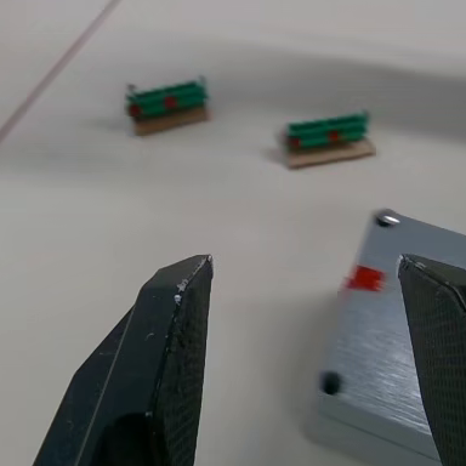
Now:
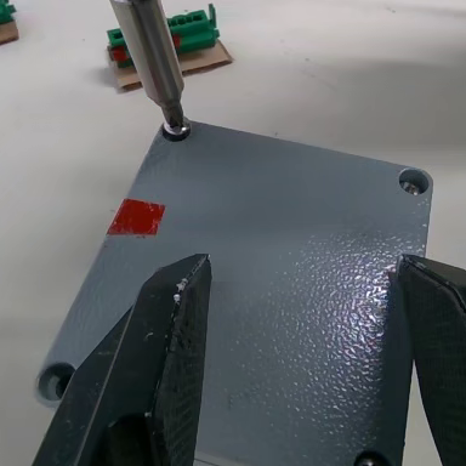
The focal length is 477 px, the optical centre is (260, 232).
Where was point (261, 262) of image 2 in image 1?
hidden
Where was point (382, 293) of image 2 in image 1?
out of view
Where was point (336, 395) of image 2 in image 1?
out of view
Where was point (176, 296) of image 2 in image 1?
on the gripper
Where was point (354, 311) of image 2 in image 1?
out of view
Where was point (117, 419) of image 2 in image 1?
on the gripper
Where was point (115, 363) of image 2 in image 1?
on the gripper
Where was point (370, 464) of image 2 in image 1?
out of view
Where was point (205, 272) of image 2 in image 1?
on the gripper
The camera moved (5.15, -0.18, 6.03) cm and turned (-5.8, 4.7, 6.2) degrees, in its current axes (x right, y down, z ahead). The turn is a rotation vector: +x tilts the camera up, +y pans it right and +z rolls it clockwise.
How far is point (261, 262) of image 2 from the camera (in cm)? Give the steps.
In image 1: hidden, so can't triangulate
Depth ≈ 10.3 cm
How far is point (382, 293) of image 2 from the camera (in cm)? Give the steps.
In image 1: out of view, so can't triangulate
Depth ≈ 9.9 cm
